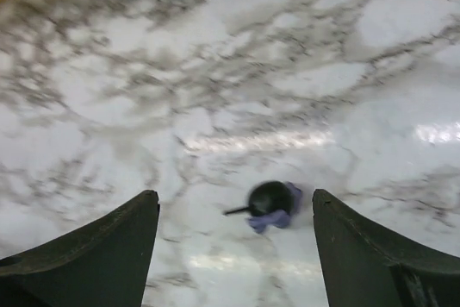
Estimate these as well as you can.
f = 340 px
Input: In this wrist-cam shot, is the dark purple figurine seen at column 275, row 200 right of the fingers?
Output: Yes
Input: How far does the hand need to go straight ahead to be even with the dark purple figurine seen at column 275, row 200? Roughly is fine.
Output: About 2 inches
